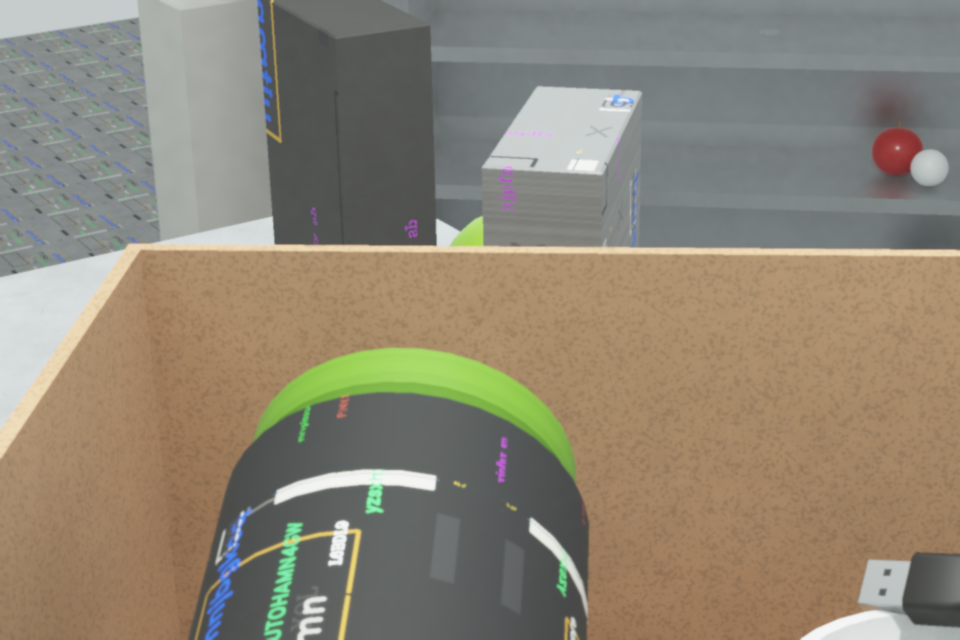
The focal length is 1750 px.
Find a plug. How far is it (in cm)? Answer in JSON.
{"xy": [915, 588], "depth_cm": 40.4}
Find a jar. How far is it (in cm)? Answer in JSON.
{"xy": [400, 511], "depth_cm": 33.2}
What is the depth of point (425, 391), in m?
0.366
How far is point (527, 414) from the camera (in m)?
0.374
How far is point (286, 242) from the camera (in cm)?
74.0
